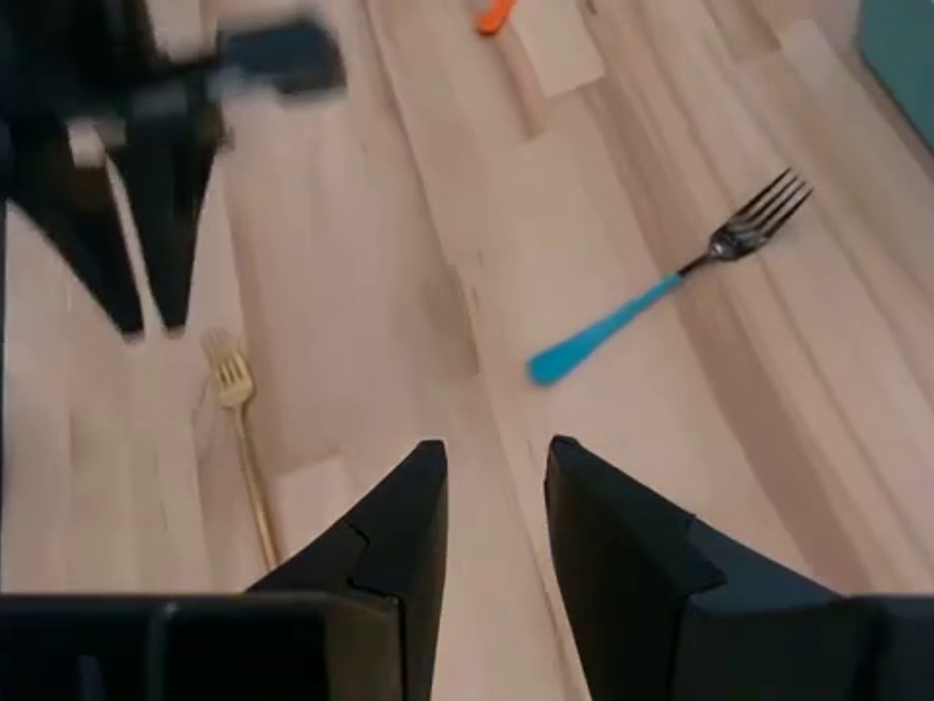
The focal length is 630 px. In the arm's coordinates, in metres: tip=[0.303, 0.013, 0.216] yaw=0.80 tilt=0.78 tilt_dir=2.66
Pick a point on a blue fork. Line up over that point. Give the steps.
Blue fork: pixel (613, 320)
Going straight down, the gripper lands at: (591, 554)
Gap right in the image ≈ 0.023 m
Gap up in the image ≈ 0.121 m
Image right, in the arm's axes = (cos(yaw), sin(yaw)) = (cos(0.80), sin(0.80)) = (0.697, 0.717)
Image up, in the arm's axes = (-sin(yaw), cos(yaw)) = (-0.717, 0.697)
Move = gap right × image right + gap up × image up = 0.023 × (0.697, 0.717) + 0.121 × (-0.717, 0.697) = (-0.071, 0.101) m
Goal = tip + move = (0.303, 0.013) + (-0.071, 0.101) = (0.232, 0.114) m
Length of the move = √((-0.071)² + 0.101²) = 0.123 m
Lined up before the move (within 0.02 m)? 0.123 ≥ 0.02, so no
